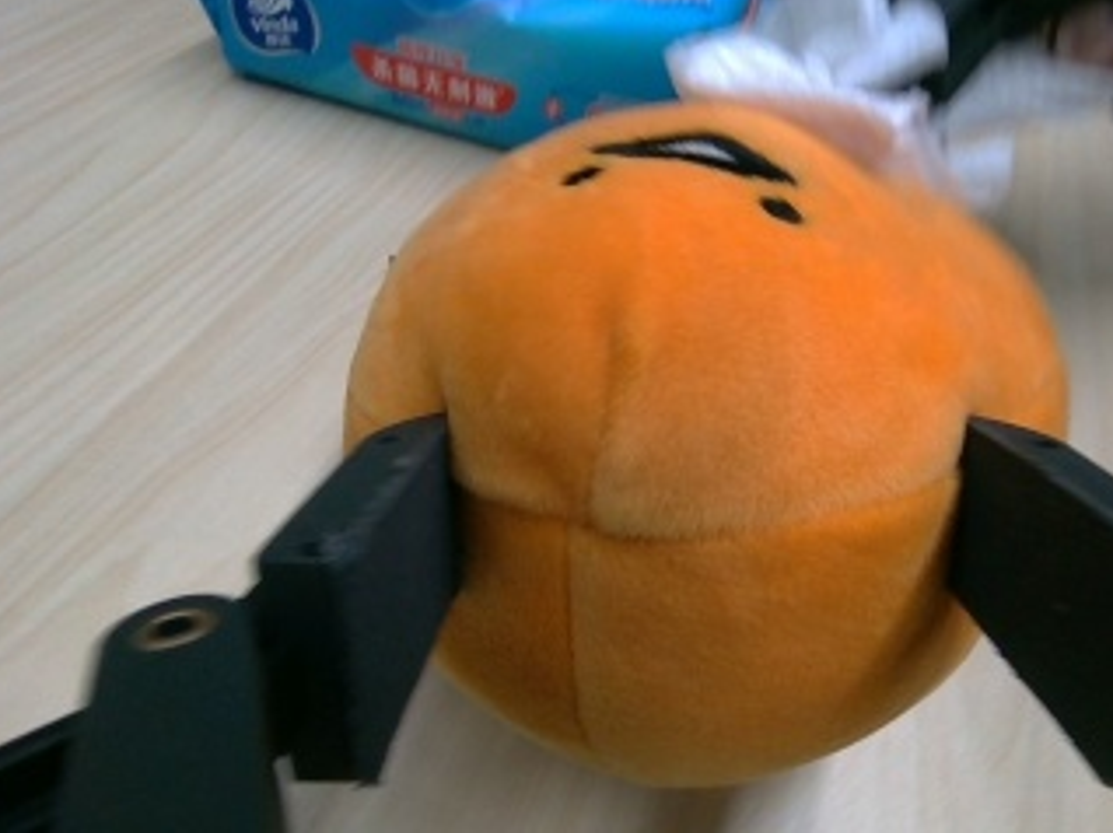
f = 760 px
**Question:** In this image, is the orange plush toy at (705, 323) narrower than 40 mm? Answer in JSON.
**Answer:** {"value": false}

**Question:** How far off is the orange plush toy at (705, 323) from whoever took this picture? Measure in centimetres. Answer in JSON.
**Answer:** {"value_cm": 7.6}

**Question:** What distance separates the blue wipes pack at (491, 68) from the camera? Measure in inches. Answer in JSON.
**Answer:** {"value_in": 10.1}

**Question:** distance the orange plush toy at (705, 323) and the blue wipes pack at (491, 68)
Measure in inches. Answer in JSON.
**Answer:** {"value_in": 8.6}

